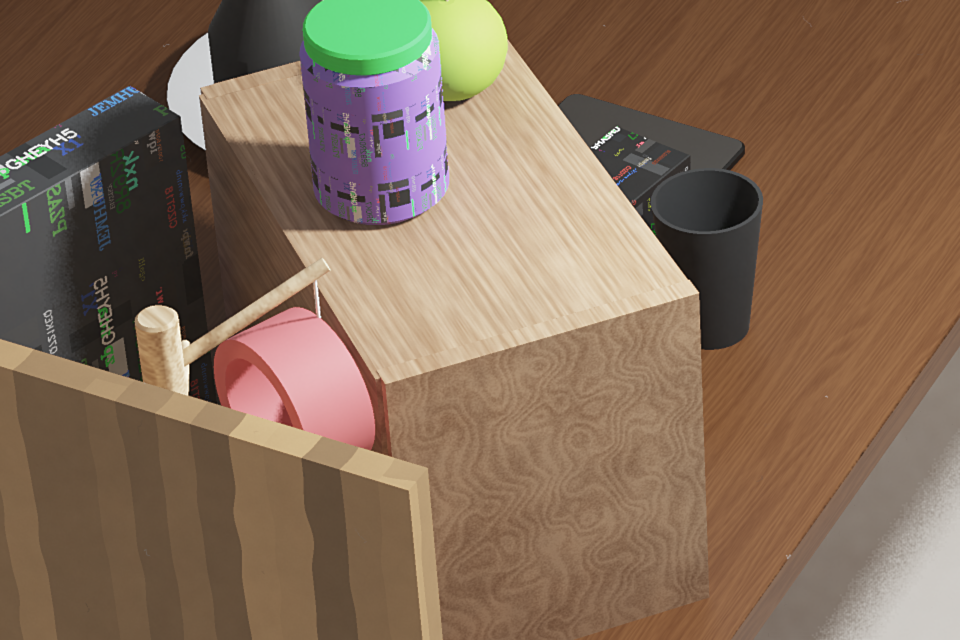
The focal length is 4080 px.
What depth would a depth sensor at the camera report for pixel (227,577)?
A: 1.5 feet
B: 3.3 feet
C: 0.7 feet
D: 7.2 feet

D

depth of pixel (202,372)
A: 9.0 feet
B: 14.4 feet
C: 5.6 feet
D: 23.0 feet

A

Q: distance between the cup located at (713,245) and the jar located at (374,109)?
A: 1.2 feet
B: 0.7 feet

A

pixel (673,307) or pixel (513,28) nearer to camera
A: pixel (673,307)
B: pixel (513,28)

A

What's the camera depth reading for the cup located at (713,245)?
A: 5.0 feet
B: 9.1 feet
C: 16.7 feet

B

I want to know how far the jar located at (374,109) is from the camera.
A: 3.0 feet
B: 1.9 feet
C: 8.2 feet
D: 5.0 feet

C

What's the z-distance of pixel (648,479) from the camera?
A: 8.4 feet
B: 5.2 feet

A

